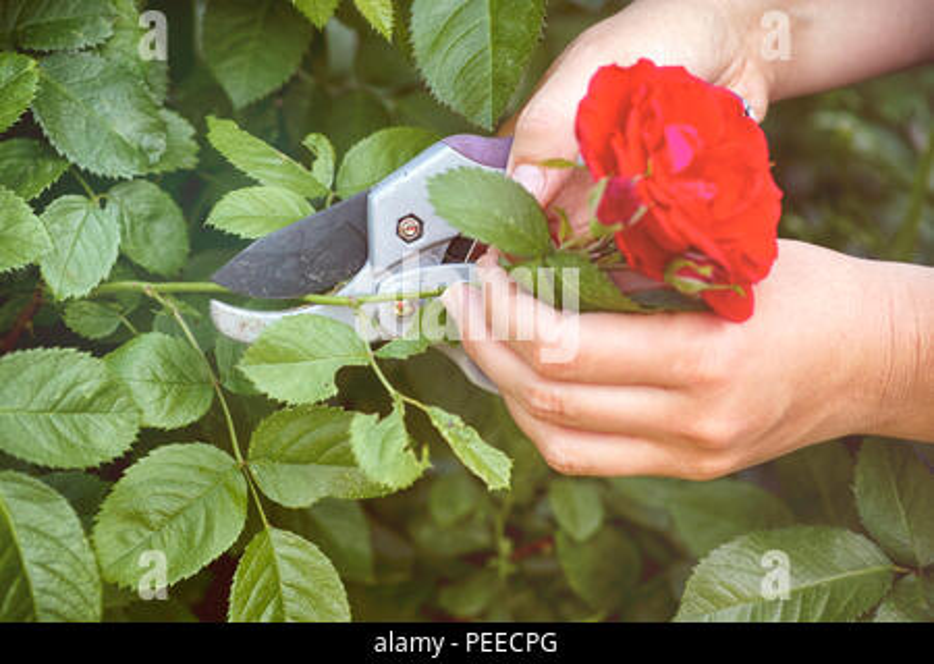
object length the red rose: 3.0 inches
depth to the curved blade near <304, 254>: 17.0 inches
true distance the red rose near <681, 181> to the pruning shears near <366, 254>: 5.1 inches
